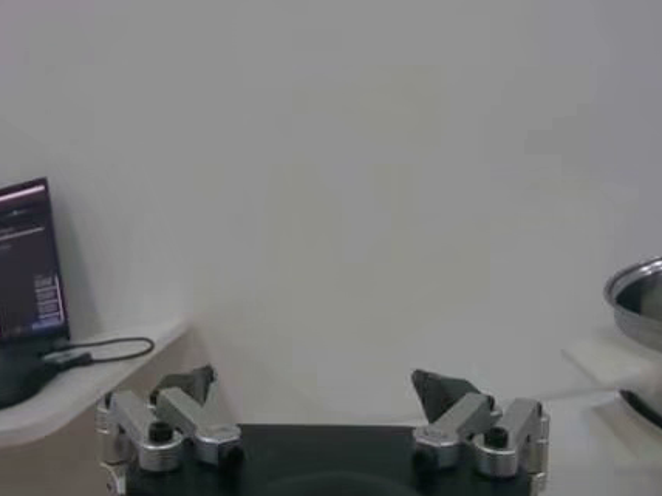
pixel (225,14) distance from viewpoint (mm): 711
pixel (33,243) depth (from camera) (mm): 740
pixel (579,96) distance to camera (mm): 667
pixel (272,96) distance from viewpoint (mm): 714
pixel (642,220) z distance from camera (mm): 671
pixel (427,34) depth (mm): 682
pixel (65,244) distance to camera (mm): 772
